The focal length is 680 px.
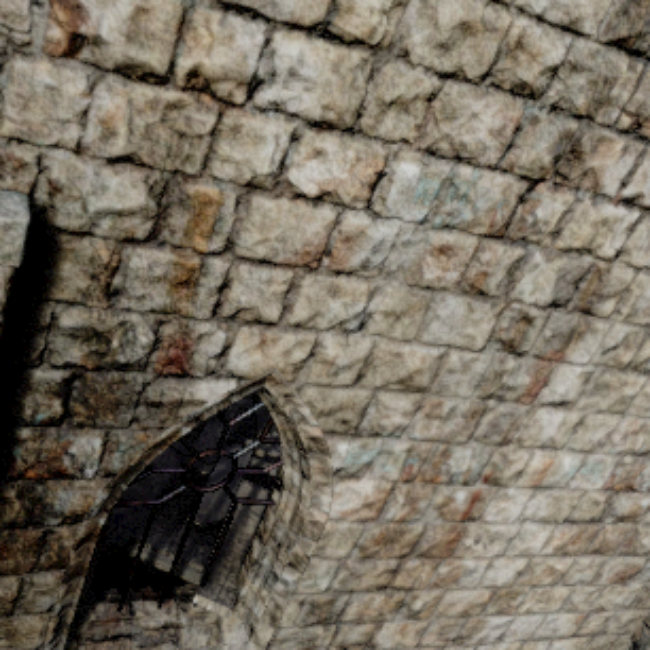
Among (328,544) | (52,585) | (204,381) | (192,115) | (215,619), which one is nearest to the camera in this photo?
(192,115)

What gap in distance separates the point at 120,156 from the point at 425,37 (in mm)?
1860

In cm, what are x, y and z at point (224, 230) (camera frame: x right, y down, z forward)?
(-62, -59, 408)

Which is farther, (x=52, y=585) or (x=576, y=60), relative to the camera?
(x=52, y=585)

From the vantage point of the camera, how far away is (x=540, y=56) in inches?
164

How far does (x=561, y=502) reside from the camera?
714 cm

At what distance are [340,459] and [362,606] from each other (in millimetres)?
2098

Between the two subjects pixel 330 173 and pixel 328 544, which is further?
pixel 328 544

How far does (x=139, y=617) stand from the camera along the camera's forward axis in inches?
252

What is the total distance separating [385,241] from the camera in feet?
15.0

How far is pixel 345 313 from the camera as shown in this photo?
4817mm

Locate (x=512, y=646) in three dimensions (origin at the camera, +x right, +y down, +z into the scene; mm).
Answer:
(2178, 3739, 8471)

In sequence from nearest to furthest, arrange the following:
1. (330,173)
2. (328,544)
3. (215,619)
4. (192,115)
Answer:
(192,115) < (330,173) < (328,544) < (215,619)

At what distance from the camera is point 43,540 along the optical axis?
5007 millimetres

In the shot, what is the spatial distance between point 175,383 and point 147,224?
4.07 feet

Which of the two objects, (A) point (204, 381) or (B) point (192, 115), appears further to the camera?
(A) point (204, 381)

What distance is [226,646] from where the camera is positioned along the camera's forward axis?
6.71 metres

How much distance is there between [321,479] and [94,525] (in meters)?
1.84

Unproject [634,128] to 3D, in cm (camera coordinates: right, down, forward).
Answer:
(213, -138, 476)

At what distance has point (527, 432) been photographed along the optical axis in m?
6.31

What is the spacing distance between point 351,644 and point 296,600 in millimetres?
1148

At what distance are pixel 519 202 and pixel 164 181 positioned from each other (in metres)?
2.49

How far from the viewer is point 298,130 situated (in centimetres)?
387
